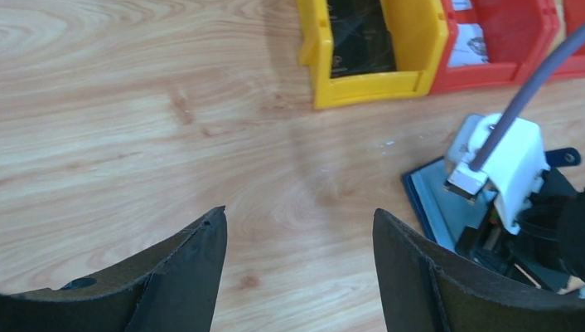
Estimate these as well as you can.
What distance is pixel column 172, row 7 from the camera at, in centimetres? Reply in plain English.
Along the camera's viewing axis, pixel column 172, row 7 is 34.5 centimetres out.

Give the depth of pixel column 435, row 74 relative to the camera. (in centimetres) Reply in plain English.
Pixel column 435, row 74 is at a depth of 34.3 centimetres.

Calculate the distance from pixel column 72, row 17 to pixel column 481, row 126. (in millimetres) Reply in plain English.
Straight-line distance, pixel column 72, row 17 to pixel column 481, row 126: 351 millimetres.

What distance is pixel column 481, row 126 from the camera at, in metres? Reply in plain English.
In this image, the depth of pixel column 481, row 126 is roughly 0.238 metres.

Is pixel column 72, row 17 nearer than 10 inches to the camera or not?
No

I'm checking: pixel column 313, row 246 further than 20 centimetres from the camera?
Yes

